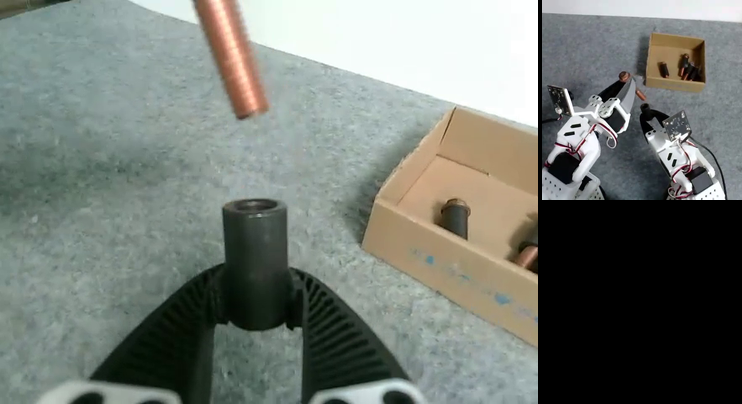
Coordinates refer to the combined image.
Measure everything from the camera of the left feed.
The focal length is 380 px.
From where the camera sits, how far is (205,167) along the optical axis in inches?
13.29

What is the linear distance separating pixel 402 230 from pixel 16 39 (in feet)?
1.867

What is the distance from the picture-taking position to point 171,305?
100 mm

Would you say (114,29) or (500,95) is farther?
(114,29)

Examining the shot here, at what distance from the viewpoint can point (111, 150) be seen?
34.7cm

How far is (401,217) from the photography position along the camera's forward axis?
23.6 cm

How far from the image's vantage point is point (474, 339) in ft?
0.756

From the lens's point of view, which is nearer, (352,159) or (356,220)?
(356,220)

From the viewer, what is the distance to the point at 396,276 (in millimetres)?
263

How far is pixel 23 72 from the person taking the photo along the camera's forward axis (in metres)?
0.447

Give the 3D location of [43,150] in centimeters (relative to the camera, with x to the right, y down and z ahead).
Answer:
(-21.2, -4.7, 34.4)

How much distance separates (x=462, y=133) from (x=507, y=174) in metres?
0.053

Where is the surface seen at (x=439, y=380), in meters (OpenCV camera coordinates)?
(0.089, 0.099, 0.211)

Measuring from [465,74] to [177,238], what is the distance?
35.7cm

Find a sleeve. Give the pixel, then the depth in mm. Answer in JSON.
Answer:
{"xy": [255, 253], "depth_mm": 108}

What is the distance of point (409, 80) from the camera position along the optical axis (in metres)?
0.459

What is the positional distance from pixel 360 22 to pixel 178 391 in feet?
1.521

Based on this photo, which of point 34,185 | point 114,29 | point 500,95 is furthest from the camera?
point 114,29
